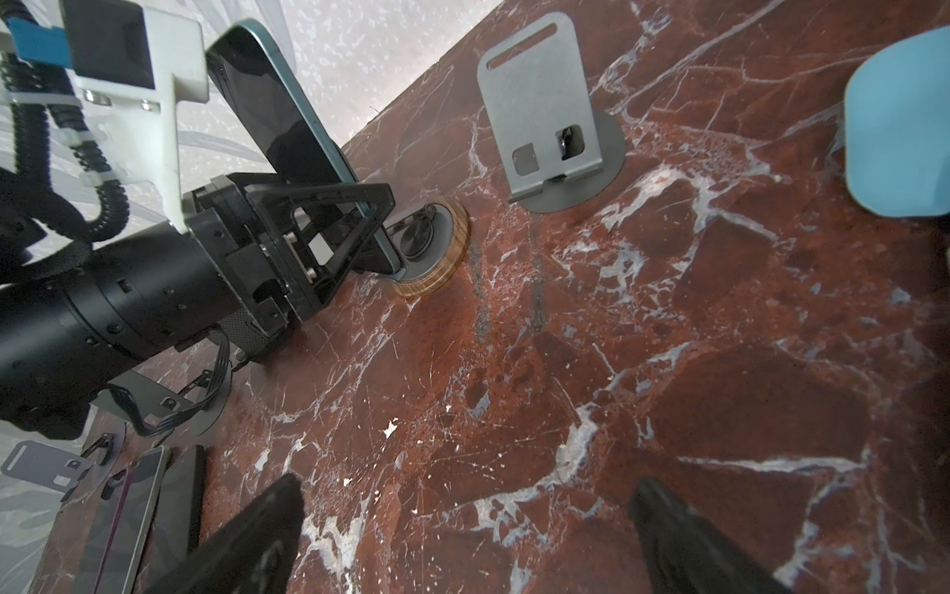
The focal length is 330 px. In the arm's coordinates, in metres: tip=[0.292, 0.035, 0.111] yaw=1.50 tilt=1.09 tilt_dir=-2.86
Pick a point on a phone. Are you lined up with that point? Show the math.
Phone: at (249, 71)
Where the gripper would land if it went straight down: (569, 495)
Error right in the picture ≈ -0.083 m
Error up in the picture ≈ 0.177 m
Picture right, in the arm's axes = (cos(yaw), sin(yaw)) = (cos(1.50), sin(1.50)) = (0.071, 0.997)
Picture up, in the arm's axes = (-sin(yaw), cos(yaw)) = (-0.997, 0.071)
Move = error right × picture right + error up × picture up = -0.083 × (0.071, 0.997) + 0.177 × (-0.997, 0.071) = (-0.182, -0.070) m
Goal = tip + move = (0.292, 0.035) + (-0.182, -0.070) = (0.110, -0.035) m
Length of the move = √((-0.182)² + (-0.070)²) = 0.195 m
Lined up (within 0.02 m)? 0.195 ≥ 0.02, so no
